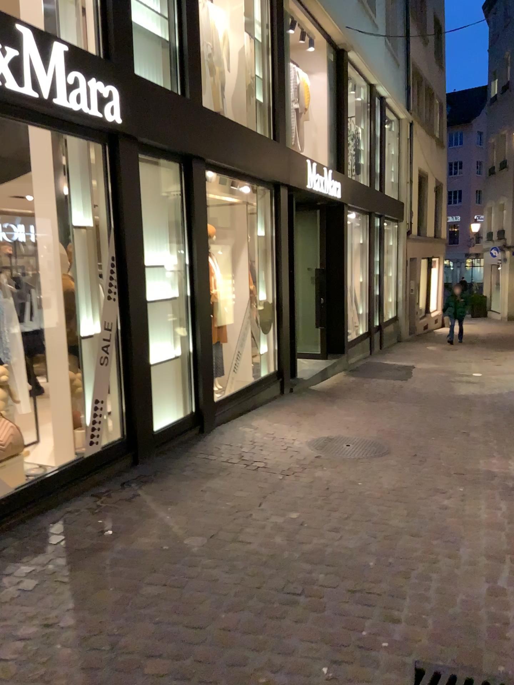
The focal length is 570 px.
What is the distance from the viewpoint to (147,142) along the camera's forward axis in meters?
4.23

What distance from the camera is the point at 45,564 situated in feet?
9.30

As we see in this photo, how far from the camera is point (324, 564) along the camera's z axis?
283 cm

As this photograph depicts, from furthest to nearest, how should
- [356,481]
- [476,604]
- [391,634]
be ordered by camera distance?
[356,481] > [476,604] > [391,634]

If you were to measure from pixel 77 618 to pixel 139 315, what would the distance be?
2.40m

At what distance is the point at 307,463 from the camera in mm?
4457

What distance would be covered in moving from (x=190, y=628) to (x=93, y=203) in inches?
121

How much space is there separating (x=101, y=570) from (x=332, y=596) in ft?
3.67

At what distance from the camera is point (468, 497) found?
372 centimetres

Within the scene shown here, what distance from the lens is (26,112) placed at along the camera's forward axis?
324 centimetres

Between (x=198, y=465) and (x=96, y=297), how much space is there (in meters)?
1.49

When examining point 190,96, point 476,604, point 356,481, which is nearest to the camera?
point 476,604

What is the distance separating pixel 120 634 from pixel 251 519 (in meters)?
1.20

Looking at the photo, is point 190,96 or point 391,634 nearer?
point 391,634

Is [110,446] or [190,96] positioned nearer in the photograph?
[110,446]

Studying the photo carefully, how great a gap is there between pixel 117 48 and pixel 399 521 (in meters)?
3.82

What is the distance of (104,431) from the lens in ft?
13.5

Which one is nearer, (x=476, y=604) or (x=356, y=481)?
(x=476, y=604)

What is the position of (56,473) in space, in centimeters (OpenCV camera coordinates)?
(-130, 90, 370)

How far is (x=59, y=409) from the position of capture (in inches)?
176

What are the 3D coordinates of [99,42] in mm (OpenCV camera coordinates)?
(-1138, -2121, 4129)

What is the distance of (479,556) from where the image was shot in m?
2.90

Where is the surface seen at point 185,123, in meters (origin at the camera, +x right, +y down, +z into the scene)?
(-0.58, -1.72, 4.63)
